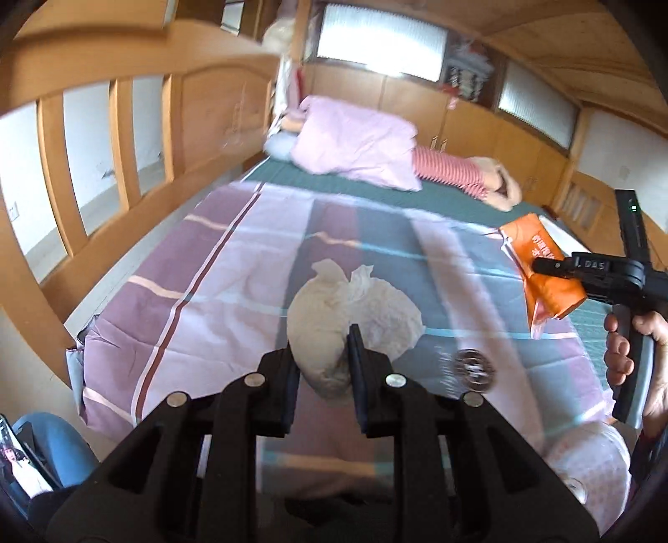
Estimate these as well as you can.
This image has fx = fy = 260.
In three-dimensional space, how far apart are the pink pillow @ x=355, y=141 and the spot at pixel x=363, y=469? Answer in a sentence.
My estimate is 94.2 centimeters.
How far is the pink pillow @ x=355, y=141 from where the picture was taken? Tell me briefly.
Close to 85.8 centimeters.
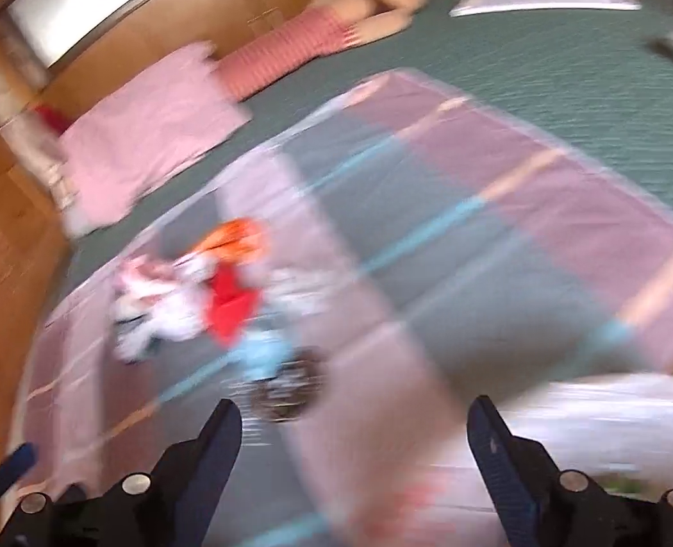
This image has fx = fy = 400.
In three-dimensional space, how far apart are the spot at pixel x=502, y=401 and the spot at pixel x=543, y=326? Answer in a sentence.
My estimate is 7.2 centimeters.
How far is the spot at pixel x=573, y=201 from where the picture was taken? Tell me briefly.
Close to 34.5 centimeters.
